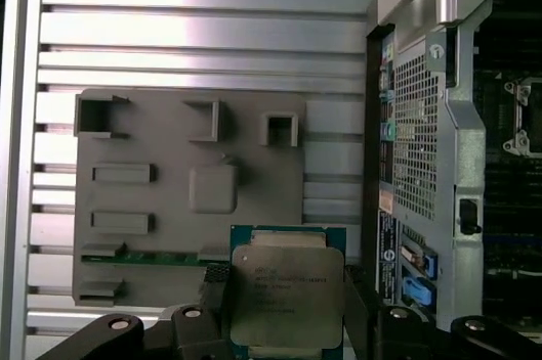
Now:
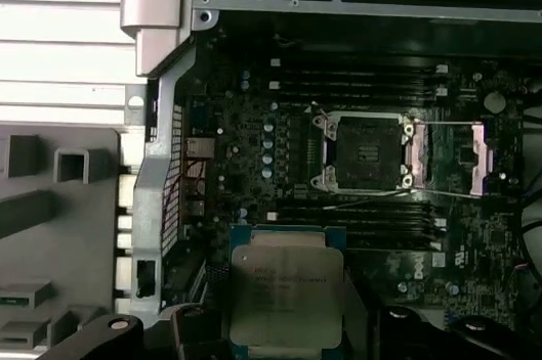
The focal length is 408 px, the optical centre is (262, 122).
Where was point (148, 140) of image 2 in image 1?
[448, 86]
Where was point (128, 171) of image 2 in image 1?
[316, 138]
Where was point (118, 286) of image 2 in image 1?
hidden
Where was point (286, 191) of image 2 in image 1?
hidden
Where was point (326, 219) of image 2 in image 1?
[518, 182]
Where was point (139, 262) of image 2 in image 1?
[463, 201]
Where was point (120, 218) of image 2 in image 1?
[306, 185]
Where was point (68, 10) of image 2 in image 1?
out of view
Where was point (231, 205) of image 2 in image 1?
hidden
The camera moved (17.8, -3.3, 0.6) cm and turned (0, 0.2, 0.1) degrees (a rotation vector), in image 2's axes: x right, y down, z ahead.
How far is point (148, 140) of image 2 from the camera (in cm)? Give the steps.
Match in image 1: (448, 86)
Lens distortion: small
With the camera's turn undone = (448, 86) rotated by (0, -0.2, -0.1) degrees = (446, 86)
Shift in x = 446 - 148 = 298 px
Pixels from centre = 446 - 262 = 184 px
Depth = (focal length · move right - pixels from centre · move ahead) / shift = (408 · 17.8 - 184 · 0.6) / 298 = (7262.4 - 110.4) / 298 = 7152 / 298 = 24.0 cm
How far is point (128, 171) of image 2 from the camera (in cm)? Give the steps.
Match in image 1: (316, 138)
Lens distortion: small
With the camera's turn undone = (316, 138) rotated by (0, -0.2, -0.1) degrees = (315, 138)
Shift in x = 315 - 128 = 187 px
Pixels from centre = 315 - 262 = 53 px
Depth = (focal length · move right - pixels from centre · move ahead) / shift = (408 · 17.8 - 53 · 0.6) / 187 = (7262.4 - 31.8) / 187 = 7230.6 / 187 = 38.7 cm
